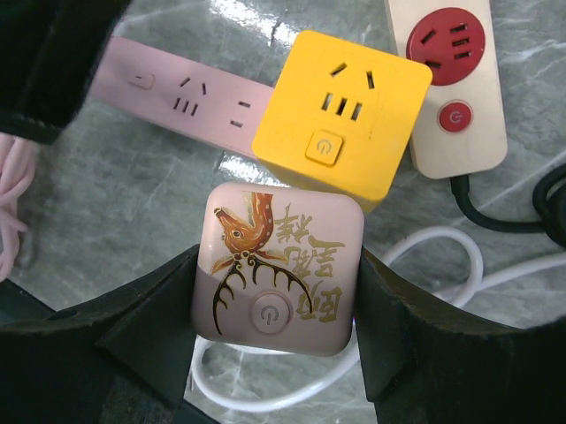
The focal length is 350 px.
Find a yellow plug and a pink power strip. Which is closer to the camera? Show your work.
Yellow plug: pixel (337, 125), depth ~ 14.0 cm
Pink power strip: pixel (193, 99), depth ~ 21.4 cm
Comparison: 14.0 < 21.4
Closer: yellow plug
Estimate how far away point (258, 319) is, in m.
0.12
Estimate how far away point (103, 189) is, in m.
0.29
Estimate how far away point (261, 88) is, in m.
0.21
